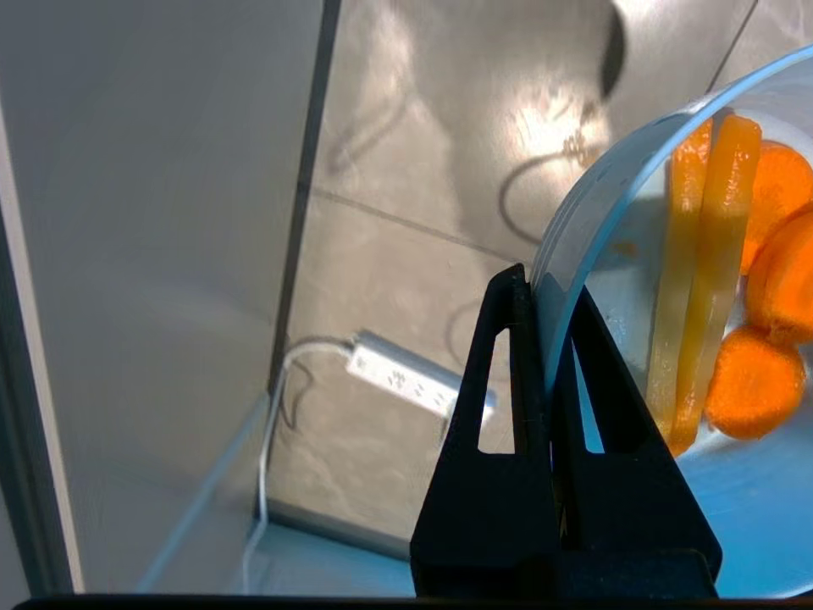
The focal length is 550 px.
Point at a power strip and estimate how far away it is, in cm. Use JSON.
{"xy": [395, 369], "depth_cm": 75.0}
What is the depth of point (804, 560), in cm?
13.2
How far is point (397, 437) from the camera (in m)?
0.87
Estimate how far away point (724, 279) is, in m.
0.12
